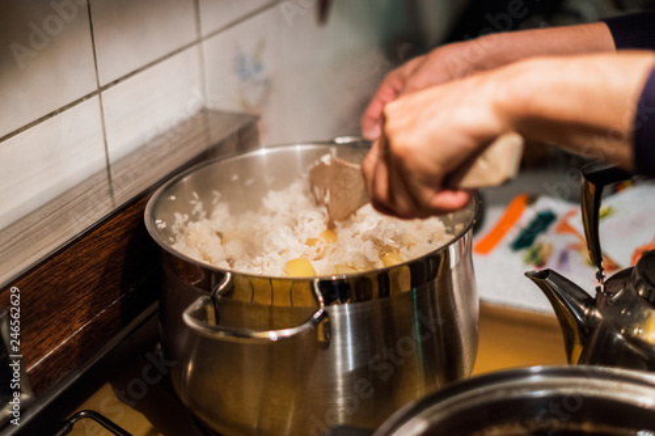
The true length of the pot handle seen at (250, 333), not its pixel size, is 9.8cm.
